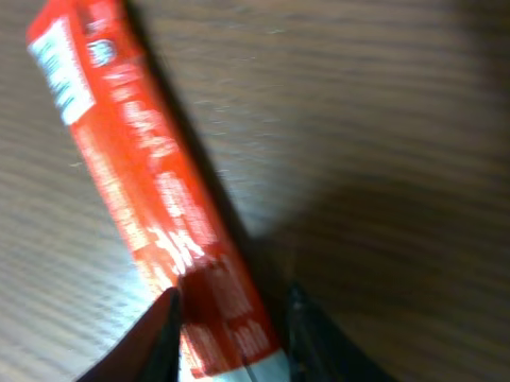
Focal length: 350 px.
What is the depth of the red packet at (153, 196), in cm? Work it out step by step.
Physical size: about 2.7 cm
Edges: (112, 216), (199, 175)
Size in pixels = sqrt((199 - 112)^2 + (216 - 175)^2) = 96 px
Depth = focal length * physical size / size in pixels = 350 * 2.7 / 96 = 9.8 cm
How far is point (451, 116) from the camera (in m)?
0.082
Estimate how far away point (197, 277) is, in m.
0.087
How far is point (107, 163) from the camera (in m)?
0.093
